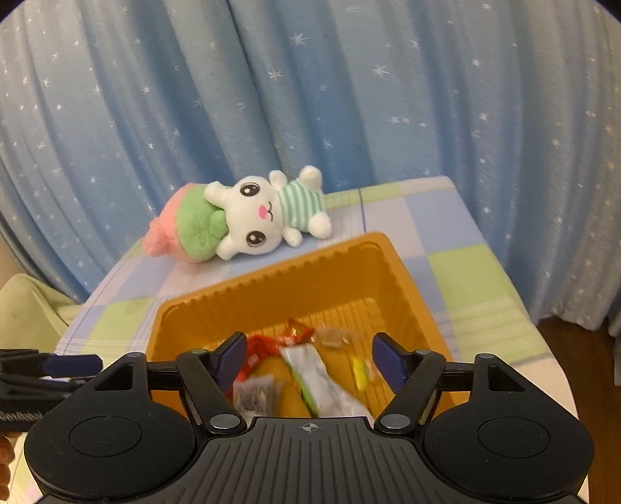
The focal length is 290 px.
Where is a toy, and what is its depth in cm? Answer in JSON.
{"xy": [264, 212], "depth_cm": 42.0}
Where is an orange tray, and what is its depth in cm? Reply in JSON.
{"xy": [356, 286], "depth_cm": 31.0}
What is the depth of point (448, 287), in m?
0.300
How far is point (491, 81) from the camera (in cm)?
43.6
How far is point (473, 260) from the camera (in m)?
0.318
